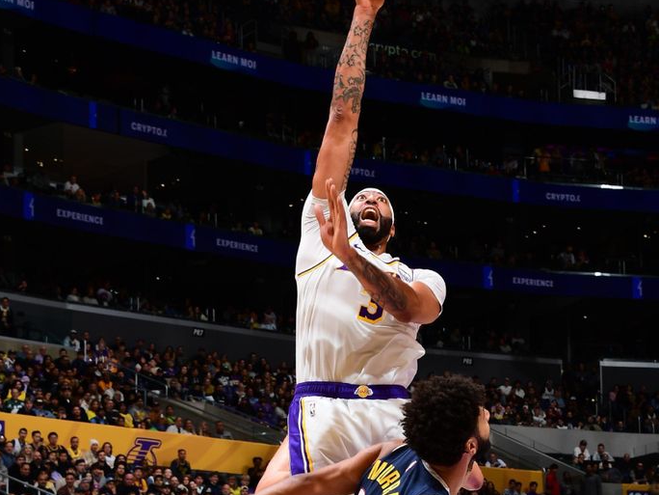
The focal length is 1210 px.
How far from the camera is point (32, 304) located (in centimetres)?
2893

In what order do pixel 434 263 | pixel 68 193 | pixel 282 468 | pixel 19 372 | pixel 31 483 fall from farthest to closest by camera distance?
pixel 434 263 > pixel 68 193 > pixel 19 372 > pixel 31 483 > pixel 282 468

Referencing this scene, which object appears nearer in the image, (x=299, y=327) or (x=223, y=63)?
(x=299, y=327)

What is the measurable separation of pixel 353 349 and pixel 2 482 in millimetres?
13246

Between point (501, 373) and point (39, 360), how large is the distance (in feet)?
58.4

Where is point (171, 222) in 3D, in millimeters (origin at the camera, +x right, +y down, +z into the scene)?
(-4269, -679, 32799)

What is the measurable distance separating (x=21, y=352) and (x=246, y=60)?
45.4ft

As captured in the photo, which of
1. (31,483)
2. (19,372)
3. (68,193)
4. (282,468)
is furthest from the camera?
(68,193)

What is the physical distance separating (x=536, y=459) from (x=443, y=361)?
653cm

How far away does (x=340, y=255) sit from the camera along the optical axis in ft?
16.9

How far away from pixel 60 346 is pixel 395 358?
72.7ft

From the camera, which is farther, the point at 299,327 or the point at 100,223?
the point at 100,223

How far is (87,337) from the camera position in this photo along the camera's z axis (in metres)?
27.5

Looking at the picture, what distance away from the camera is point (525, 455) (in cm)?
3085

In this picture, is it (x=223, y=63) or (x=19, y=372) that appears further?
(x=223, y=63)

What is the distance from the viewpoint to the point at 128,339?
102 feet

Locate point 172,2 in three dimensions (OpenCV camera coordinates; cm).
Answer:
(-452, -706, 3493)

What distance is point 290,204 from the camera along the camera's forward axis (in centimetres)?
3818

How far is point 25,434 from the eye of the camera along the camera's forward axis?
19211 millimetres

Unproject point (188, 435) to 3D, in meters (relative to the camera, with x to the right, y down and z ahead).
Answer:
(-2.76, 3.67, 23.66)

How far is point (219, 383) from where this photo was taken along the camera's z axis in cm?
2822

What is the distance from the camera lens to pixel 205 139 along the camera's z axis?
33911 mm

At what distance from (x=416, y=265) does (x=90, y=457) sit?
17915 millimetres
